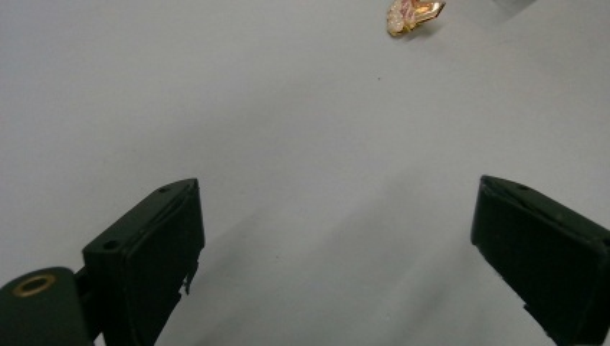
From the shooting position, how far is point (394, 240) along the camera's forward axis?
0.398 ft

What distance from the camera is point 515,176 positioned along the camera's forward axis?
0.14 m

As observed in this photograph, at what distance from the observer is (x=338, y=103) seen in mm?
154

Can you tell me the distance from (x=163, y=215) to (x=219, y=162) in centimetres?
6.6

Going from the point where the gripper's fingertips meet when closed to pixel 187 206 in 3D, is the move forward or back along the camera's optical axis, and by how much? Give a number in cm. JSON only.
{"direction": "back", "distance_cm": 3.2}

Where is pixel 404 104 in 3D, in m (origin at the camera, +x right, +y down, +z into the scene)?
(0.050, -0.034, 0.155)

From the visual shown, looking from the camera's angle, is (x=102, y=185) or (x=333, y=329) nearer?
(x=333, y=329)

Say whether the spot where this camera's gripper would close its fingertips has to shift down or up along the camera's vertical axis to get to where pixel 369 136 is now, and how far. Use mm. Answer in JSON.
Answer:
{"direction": "up", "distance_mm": 25}

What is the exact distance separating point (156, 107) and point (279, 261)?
0.313ft

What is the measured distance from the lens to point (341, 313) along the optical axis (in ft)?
0.35

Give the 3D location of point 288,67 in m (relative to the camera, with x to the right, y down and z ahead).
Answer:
(-0.009, -0.056, 0.166)

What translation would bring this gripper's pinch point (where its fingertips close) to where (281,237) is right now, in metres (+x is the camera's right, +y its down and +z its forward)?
(-0.019, 0.017, 0.007)

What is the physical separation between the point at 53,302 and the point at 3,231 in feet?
0.32

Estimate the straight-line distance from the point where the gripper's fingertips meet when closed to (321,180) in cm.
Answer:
2.0

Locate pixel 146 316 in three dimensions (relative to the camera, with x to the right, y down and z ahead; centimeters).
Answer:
(-3.3, 3.0, 6.4)

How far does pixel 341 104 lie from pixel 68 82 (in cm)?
13.7

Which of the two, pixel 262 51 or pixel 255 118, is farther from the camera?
pixel 262 51

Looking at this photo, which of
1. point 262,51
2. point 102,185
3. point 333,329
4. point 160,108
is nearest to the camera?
point 333,329

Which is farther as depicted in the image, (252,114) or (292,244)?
(252,114)

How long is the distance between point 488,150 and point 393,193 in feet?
0.17

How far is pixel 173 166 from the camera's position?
134mm

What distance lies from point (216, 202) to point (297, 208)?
3.3 centimetres

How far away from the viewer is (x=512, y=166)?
0.14 metres

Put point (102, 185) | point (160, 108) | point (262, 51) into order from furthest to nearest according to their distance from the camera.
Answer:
1. point (262, 51)
2. point (160, 108)
3. point (102, 185)

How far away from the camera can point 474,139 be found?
0.481 ft

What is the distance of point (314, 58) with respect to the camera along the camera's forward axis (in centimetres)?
16.9

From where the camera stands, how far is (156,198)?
0.08 m
